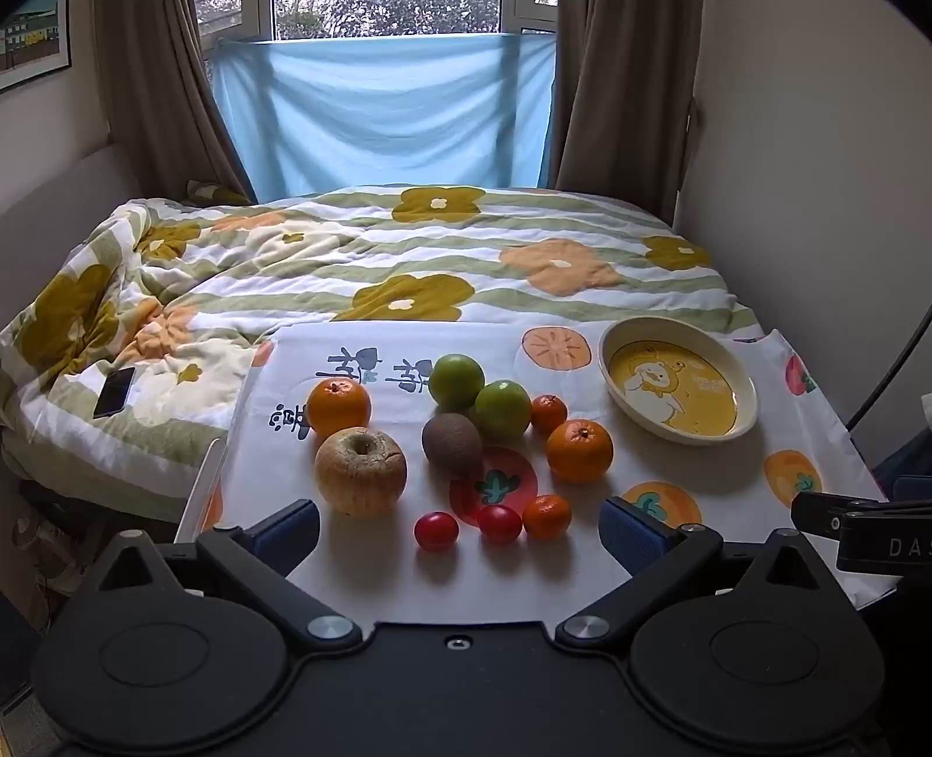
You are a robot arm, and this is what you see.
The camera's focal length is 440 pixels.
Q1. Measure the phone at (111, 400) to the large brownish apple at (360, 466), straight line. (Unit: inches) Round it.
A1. roughly 28in

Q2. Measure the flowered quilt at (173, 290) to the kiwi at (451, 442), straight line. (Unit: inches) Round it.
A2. roughly 38in

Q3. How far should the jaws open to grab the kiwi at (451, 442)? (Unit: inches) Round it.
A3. roughly 2in

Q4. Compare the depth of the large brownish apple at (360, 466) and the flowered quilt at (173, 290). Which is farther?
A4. the flowered quilt

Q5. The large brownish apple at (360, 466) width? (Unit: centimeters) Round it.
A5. roughly 7cm

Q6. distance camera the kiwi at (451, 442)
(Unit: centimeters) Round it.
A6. roughly 36cm

